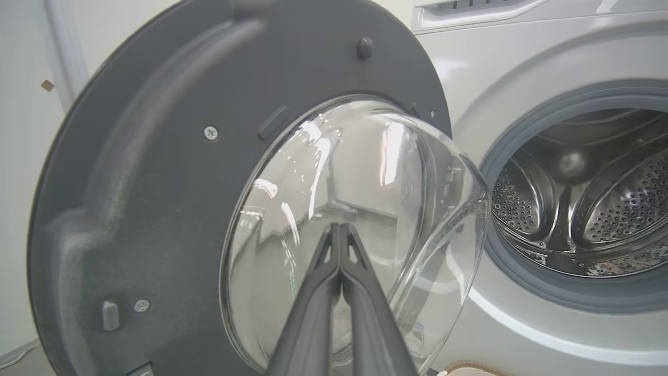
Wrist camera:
<question>Depth reading at the spot at (606,281)?</question>
<answer>about 37.9cm</answer>
<question>Could you estimate how far the spot at (574,104) is from the camera?</question>
<answer>about 32.0cm</answer>
<question>What is the distance between the camera and the spot at (519,116)?</question>
<answer>about 36.3cm</answer>
